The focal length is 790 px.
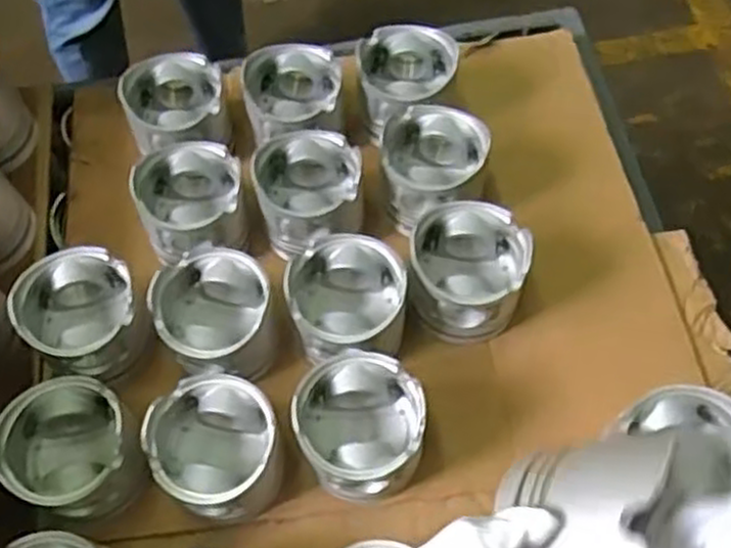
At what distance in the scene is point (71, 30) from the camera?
4.039 feet

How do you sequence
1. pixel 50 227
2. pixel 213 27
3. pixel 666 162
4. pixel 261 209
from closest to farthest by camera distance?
pixel 261 209
pixel 50 227
pixel 213 27
pixel 666 162

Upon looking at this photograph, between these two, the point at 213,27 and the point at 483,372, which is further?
the point at 213,27

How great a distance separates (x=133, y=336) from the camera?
0.640m

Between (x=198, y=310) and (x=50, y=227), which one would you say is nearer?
(x=198, y=310)

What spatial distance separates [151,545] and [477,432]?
26.8cm

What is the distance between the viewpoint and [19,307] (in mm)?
598

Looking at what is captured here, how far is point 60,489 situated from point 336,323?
23.1 cm

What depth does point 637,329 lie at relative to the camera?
674 millimetres

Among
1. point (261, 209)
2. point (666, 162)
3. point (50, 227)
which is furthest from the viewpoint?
point (666, 162)

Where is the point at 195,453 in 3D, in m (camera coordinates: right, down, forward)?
(-0.131, 0.139, 0.610)

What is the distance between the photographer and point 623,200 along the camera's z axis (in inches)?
28.61

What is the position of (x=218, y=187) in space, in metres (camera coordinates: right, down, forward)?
(-0.134, -0.079, 0.713)

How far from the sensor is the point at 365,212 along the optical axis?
0.726m

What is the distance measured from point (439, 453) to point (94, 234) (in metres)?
0.373

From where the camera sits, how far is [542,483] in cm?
37.7

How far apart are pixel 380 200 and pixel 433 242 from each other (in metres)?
0.083

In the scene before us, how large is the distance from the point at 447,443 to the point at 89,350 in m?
0.289

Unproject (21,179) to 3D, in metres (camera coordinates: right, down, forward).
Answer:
(-0.330, -0.091, 0.742)

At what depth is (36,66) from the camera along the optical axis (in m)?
1.976

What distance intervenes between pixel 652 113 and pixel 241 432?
129.4 cm

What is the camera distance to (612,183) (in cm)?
73.7

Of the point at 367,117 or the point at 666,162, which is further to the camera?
the point at 666,162
